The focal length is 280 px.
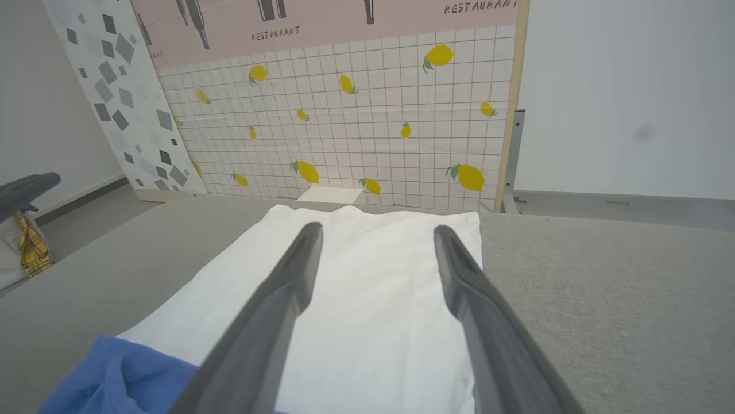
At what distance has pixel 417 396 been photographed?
0.689 feet

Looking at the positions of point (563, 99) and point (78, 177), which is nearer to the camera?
point (563, 99)

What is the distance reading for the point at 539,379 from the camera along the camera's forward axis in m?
0.055

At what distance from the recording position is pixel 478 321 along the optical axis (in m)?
0.070

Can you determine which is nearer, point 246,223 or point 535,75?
point 246,223

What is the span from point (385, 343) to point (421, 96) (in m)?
0.737

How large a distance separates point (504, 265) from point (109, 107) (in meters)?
1.714

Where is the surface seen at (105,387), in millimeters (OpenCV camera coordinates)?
(-203, 140, 209)

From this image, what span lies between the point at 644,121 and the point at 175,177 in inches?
72.09

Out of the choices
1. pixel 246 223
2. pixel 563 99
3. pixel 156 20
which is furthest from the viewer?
pixel 156 20

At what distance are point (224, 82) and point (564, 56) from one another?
109.2 centimetres

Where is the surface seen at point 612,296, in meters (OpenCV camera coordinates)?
(0.235, 0.088, 0.267)

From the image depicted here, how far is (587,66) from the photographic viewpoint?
793mm

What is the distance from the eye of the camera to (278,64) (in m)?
0.910

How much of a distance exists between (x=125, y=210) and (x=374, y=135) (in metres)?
1.481

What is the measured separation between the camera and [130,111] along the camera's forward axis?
122.5 cm

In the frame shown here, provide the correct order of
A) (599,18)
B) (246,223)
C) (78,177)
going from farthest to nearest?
(78,177)
(599,18)
(246,223)

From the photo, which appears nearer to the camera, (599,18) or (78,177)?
(599,18)

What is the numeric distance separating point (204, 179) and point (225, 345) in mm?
1438

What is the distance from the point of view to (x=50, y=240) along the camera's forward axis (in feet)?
4.478

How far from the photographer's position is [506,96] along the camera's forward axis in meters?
0.758

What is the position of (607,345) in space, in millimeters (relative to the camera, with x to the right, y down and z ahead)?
(195, 114, 225)

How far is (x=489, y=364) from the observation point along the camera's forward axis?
62 millimetres
